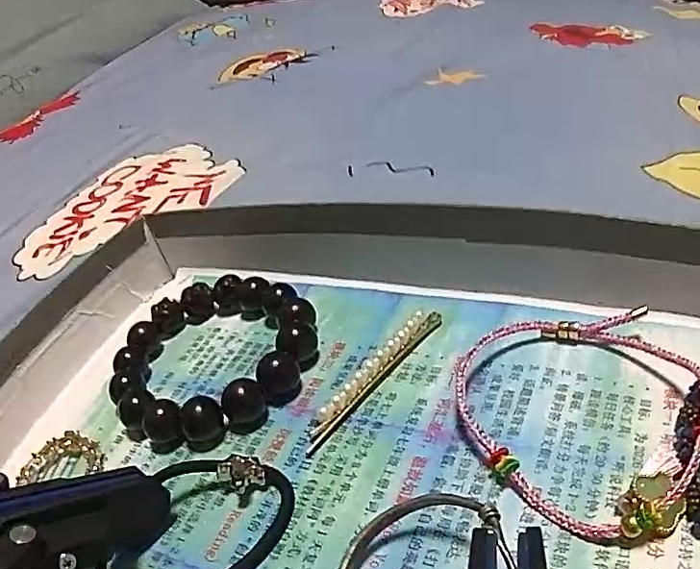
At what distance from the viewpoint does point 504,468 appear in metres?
0.14

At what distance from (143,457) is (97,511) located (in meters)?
0.05

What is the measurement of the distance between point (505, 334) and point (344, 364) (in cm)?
5.4

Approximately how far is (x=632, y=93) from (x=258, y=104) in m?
0.30

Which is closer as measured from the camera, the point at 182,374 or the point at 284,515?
the point at 284,515

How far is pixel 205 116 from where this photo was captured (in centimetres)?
49.6

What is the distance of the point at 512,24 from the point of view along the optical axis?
2.039ft

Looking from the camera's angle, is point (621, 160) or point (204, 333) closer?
point (204, 333)

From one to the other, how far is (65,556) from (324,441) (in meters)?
0.08

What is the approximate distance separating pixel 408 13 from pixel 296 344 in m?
0.65

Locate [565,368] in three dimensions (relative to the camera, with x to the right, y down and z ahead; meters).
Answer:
(0.066, 0.025, 0.171)

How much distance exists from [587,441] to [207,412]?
0.12 m

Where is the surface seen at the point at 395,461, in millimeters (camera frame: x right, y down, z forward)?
(12, 49, 158)

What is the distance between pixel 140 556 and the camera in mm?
151

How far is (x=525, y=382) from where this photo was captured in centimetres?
17.0

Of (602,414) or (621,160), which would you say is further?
(621,160)

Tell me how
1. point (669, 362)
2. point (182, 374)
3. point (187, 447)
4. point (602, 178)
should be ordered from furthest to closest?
1. point (602, 178)
2. point (182, 374)
3. point (187, 447)
4. point (669, 362)

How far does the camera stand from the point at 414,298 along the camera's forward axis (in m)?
0.22

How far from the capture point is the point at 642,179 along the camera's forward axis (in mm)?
266

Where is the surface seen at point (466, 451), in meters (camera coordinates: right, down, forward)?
(0.032, 0.046, 0.155)

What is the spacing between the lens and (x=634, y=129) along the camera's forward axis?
0.33m

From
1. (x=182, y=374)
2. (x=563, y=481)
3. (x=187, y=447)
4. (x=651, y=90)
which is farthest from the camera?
(x=651, y=90)

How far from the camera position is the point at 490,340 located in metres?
0.19
